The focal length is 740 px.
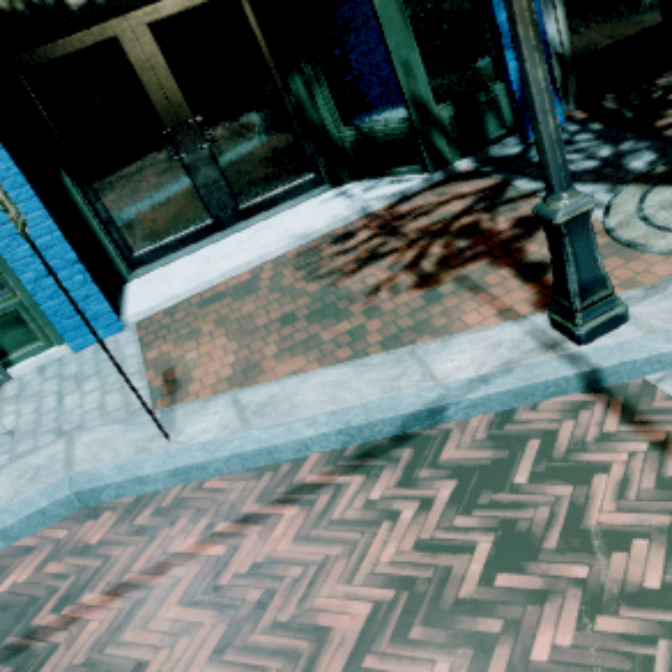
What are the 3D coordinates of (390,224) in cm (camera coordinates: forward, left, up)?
(741, -58, 106)

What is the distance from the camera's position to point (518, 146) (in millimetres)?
7900

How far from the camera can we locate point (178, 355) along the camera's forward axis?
6.62 meters

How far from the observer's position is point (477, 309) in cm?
532

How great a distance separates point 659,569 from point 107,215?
6816 mm

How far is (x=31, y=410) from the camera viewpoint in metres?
6.72

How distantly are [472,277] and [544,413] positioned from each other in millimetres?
1823

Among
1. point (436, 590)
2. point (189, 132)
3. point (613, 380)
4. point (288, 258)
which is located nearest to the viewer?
point (436, 590)

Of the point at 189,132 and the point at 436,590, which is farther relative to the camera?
the point at 189,132

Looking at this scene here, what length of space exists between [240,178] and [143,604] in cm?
535

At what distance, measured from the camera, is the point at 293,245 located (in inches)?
305

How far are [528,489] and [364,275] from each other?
3.23 m

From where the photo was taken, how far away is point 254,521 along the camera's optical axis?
4465 mm

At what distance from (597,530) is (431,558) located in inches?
33.4

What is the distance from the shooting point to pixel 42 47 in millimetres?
7654

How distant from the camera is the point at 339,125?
27.6ft

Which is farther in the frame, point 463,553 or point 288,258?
point 288,258

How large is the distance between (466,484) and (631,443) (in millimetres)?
937

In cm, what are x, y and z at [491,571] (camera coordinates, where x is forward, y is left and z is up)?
(338, -75, -114)

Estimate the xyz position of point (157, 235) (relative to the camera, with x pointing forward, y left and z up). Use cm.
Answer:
(853, 181, 101)

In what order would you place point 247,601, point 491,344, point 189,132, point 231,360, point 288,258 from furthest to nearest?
point 189,132, point 288,258, point 231,360, point 491,344, point 247,601

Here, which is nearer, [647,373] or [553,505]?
[553,505]

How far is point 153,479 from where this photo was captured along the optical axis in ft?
16.8
